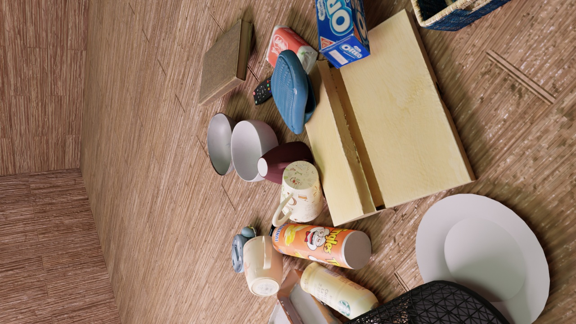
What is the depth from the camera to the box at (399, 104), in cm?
62.1
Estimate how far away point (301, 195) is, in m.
0.68
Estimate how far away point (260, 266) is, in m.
0.81
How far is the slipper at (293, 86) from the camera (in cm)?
65.7
